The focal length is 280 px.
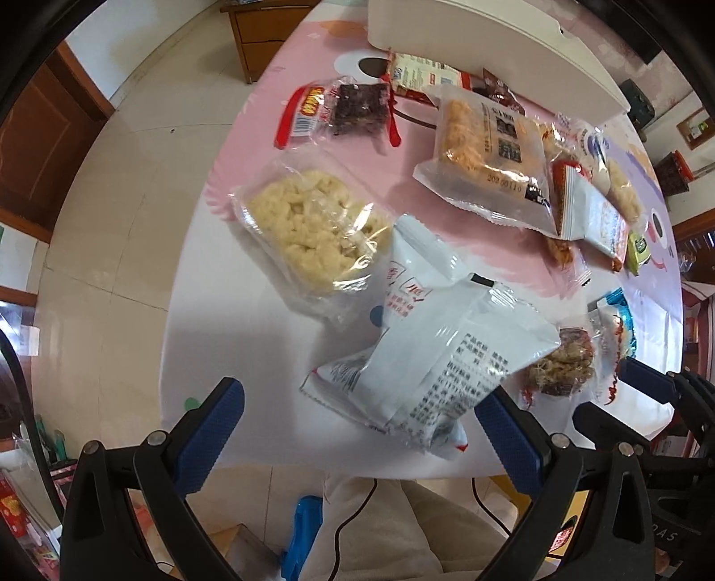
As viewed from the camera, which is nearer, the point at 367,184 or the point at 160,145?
the point at 367,184

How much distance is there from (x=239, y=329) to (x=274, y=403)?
0.052 m

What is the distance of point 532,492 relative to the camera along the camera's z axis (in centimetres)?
5.5

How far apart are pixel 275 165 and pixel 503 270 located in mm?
191

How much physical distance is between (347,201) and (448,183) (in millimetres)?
65

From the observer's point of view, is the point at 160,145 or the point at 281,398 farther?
the point at 160,145

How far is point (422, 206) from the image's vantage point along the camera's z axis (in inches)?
7.84

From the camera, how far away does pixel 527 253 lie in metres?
0.203

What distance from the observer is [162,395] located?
15.0cm

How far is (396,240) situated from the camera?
0.376 ft

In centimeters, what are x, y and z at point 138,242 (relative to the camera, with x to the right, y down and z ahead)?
(-89.2, -25.0, 84.6)

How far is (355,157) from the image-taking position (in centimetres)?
20.1

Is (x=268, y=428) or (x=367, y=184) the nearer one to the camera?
(x=268, y=428)

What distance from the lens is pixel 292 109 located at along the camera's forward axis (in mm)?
180

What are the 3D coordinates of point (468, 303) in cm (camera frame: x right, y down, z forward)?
(4.2, 0.0, 9.5)

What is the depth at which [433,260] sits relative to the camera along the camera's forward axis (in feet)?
0.362

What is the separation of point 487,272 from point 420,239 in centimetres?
11.2

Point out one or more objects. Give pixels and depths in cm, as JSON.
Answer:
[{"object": "crumpled white foil packet", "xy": [429, 358], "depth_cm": 9.0}, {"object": "worktop", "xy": [250, 340], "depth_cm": 16.3}]
